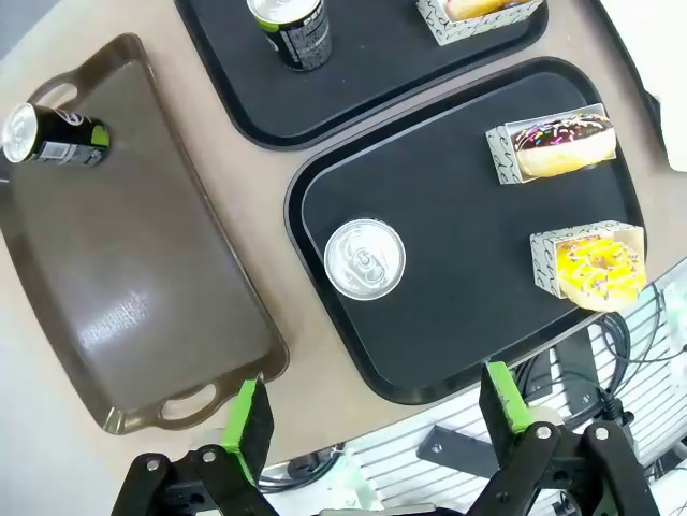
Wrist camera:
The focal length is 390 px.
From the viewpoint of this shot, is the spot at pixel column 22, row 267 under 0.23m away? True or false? false
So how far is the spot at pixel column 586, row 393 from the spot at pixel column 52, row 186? 83.3cm
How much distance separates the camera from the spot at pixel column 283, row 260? 36.5cm
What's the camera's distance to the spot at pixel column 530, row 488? 7.1cm
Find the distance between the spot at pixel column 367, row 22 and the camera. 31.2cm
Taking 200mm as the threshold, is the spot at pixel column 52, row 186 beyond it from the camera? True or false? true
